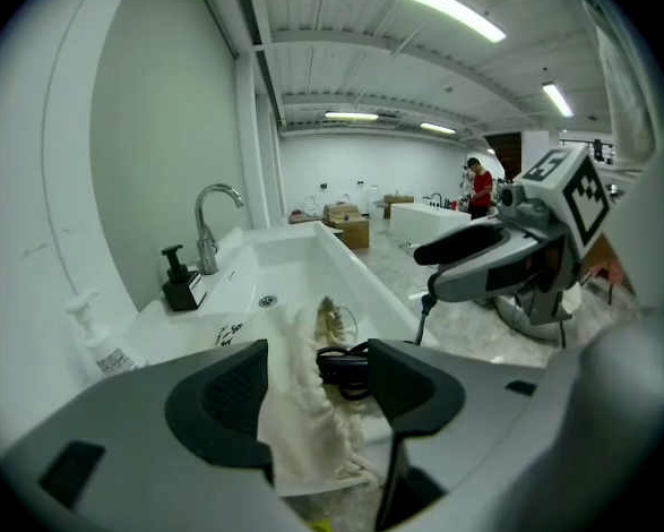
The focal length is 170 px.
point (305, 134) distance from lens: 3.73 m
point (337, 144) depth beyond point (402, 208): 0.96 m
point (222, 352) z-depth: 0.07 m
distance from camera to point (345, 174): 4.50 m
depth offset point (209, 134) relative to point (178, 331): 0.49 m
